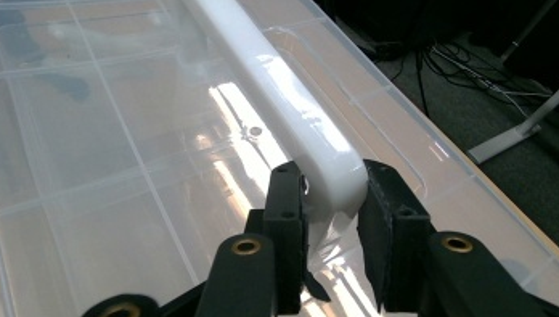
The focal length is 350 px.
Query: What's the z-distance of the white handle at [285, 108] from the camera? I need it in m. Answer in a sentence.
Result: That's 0.10 meters.
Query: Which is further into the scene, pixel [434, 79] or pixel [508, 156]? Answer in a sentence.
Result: Pixel [434, 79] is more distant.
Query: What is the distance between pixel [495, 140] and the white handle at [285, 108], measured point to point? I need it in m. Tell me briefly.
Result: 1.57 meters or so.
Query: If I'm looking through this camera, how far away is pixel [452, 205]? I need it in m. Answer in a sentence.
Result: Pixel [452, 205] sits about 0.37 meters away.
